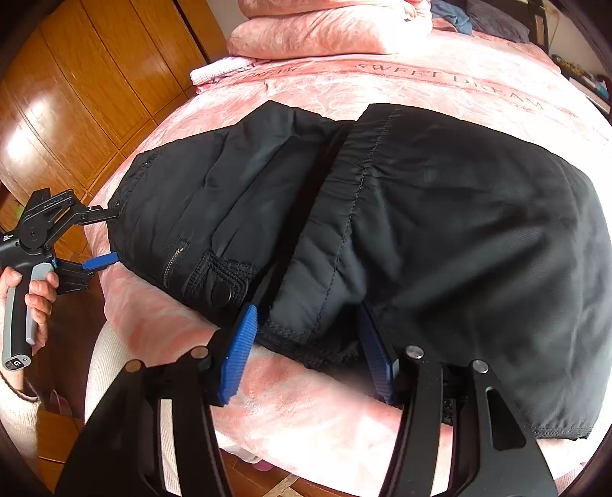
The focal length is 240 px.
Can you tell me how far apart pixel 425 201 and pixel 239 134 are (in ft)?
0.720

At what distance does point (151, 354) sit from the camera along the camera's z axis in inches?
5.54

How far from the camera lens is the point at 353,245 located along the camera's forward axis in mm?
125

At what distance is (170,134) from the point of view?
0.474 metres

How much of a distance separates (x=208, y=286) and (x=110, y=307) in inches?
5.34

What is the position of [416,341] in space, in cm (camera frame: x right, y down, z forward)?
(5.3, 4.4, 9.9)

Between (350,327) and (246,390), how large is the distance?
3.05 inches

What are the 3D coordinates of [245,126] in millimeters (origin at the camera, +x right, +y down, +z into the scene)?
(-73, -148, 244)

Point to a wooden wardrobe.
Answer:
(84, 84)

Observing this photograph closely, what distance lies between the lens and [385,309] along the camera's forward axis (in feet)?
0.367

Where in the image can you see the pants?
[439, 213]

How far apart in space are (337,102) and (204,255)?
0.292 meters

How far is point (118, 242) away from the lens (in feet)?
0.777

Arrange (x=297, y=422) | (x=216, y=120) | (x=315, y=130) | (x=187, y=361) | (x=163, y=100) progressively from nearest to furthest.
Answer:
(x=187, y=361) < (x=297, y=422) < (x=315, y=130) < (x=216, y=120) < (x=163, y=100)

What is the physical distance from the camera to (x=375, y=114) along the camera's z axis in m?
0.160

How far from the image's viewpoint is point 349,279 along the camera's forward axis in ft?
0.397

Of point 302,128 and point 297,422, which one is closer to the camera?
point 297,422

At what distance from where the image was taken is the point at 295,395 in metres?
0.119

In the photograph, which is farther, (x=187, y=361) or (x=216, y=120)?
(x=216, y=120)
